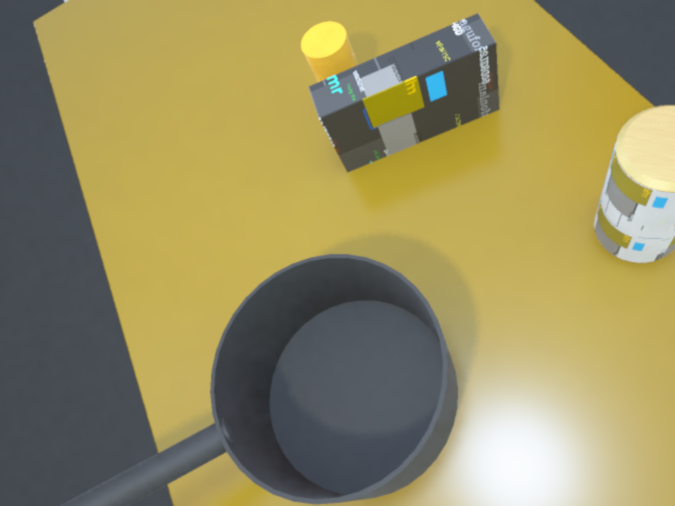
point-to-point distance pixel 151,325–the can at 659,181 = 18.0 inches
range to the can at 659,181 = 12.6 inches
the box at 410,93 / pixel 140,479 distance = 14.4 inches
